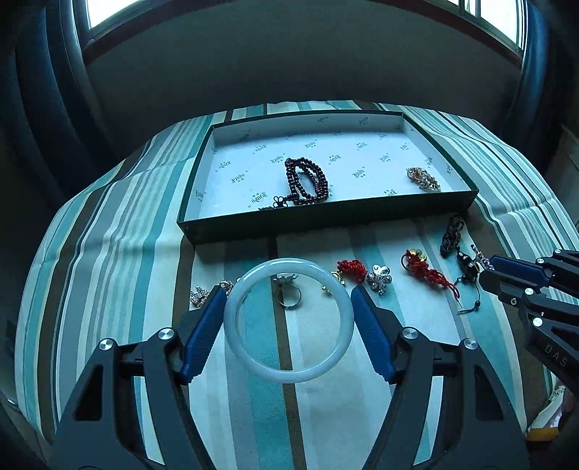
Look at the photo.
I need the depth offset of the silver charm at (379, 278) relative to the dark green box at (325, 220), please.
-3.5 centimetres
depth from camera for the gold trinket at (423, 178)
23.8 centimetres
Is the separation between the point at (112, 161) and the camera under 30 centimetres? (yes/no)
No
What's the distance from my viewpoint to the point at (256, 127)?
32.4 centimetres
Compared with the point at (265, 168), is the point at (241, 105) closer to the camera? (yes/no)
No
